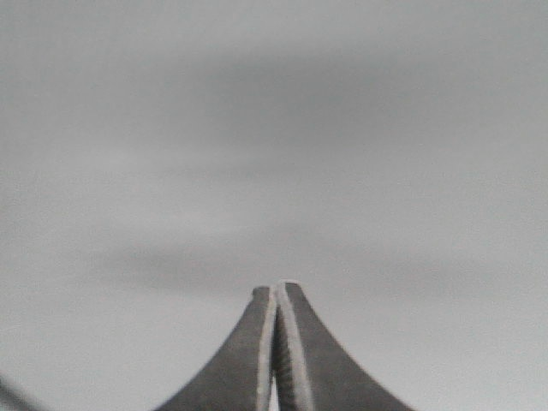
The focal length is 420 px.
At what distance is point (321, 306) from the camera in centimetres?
22.8

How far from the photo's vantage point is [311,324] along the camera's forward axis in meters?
0.089

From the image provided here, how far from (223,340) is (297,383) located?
16.4 cm

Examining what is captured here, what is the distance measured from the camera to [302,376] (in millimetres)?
71

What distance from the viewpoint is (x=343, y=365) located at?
0.075 meters

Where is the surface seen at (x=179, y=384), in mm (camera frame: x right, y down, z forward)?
(-53, 102, 229)

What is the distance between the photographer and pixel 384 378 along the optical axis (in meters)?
0.232

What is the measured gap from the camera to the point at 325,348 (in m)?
0.081

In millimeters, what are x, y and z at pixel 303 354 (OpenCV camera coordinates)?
(5, 29, 78)

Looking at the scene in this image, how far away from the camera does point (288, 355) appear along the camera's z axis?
0.083 metres

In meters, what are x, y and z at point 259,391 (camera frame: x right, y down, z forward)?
(-0.003, 0.031, 0.067)

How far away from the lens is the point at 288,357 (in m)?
0.084

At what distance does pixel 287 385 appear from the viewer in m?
0.085
